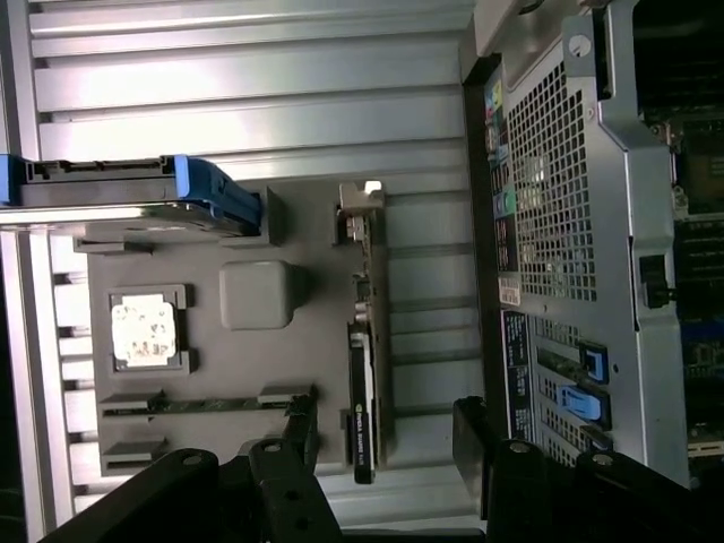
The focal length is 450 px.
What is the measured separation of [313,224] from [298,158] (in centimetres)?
5.1

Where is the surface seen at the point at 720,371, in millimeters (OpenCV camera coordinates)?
(259, 68, 318)

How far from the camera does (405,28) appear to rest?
1.070 ft

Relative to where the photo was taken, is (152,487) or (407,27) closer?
(152,487)

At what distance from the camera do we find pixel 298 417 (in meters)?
0.13

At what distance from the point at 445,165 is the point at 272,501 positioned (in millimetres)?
289

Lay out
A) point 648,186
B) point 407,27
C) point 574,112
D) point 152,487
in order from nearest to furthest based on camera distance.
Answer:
point 152,487 < point 648,186 < point 574,112 < point 407,27

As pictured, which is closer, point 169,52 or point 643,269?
point 643,269

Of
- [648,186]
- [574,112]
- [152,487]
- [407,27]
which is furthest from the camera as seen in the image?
[407,27]

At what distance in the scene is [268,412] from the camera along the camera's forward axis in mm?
300

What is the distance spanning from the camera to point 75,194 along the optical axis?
0.17 metres

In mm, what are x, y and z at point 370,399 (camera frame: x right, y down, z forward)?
(6, 70, 253)

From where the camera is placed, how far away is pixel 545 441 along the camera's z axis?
30.3cm

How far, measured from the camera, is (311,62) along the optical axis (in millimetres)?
327

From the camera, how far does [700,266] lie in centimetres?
31.4

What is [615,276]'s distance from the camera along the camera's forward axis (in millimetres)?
175

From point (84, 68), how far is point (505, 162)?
31.2 centimetres

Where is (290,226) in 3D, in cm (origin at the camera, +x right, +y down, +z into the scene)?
(-5.2, -3.7, 32.8)

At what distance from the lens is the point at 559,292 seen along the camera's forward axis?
0.23 meters

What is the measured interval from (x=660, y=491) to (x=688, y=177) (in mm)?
308

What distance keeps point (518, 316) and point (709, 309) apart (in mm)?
138

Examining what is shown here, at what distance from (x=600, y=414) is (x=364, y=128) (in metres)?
0.24

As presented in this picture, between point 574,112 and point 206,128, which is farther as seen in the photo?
point 206,128
